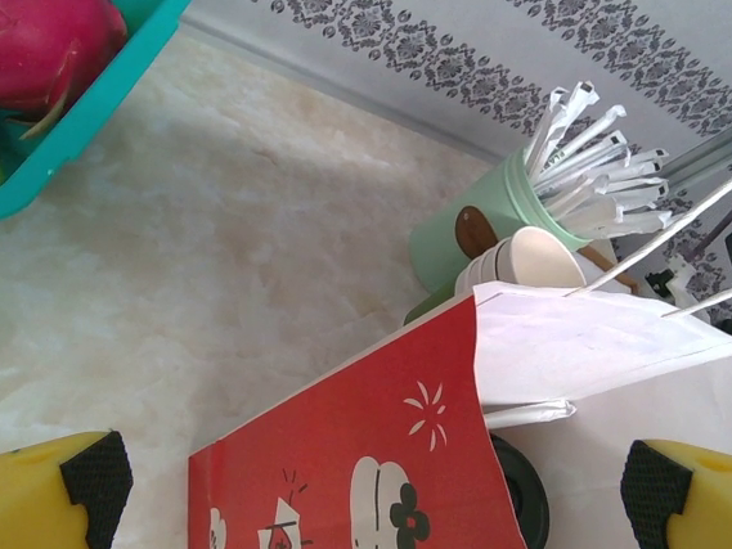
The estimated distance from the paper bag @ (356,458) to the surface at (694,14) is 644 mm.
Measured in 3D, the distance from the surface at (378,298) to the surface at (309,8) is 306 mm.
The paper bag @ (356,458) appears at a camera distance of 182 mm.
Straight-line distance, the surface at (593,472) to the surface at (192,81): 453 mm.
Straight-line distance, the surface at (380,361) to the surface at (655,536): 103 mm.
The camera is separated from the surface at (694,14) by 563 mm.
